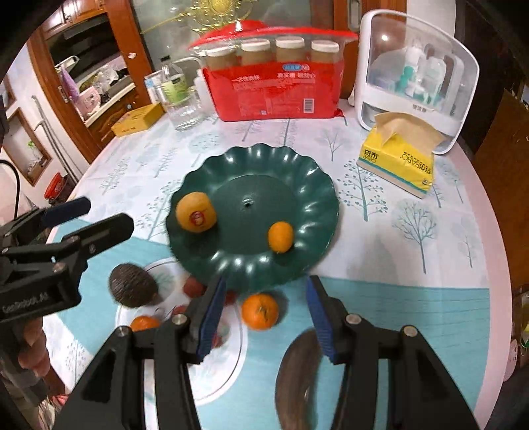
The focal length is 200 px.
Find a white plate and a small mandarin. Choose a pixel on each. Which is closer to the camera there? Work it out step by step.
White plate: pixel (231, 357), depth ≈ 19.4 cm
Small mandarin: pixel (280, 236), depth ≈ 23.1 cm
Compare the depths: 19.4 < 23.1
Closer to the camera: white plate
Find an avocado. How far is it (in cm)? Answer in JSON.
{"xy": [132, 289], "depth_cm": 19.7}
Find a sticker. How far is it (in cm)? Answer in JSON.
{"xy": [197, 219], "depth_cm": 24.4}
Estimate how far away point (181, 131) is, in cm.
44.8
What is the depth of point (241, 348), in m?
0.200
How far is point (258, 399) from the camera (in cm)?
16.5
